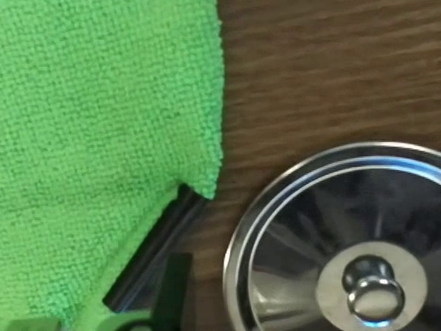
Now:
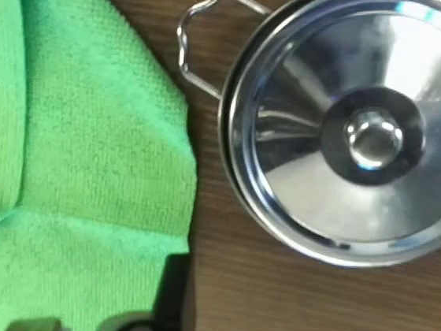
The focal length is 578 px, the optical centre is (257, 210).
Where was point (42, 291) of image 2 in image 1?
out of view
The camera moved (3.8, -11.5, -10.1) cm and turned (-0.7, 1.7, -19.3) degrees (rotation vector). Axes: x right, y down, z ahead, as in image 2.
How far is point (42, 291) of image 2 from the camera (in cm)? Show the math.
Same point in image 1: out of view, so can't triangulate
Depth by eye ≈ 27.5 cm
